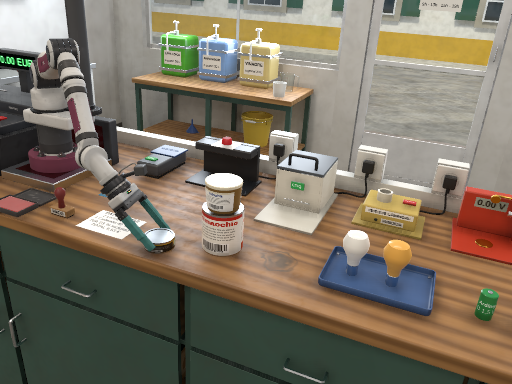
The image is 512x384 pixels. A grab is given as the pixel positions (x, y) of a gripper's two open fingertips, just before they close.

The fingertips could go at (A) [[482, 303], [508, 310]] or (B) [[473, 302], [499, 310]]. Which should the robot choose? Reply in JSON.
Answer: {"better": "B", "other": "finger_hits_object"}

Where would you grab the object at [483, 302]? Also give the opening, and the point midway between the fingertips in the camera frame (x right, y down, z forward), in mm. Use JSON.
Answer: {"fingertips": [[472, 299], [501, 310]], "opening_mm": 55, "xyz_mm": [470, 230, 914]}

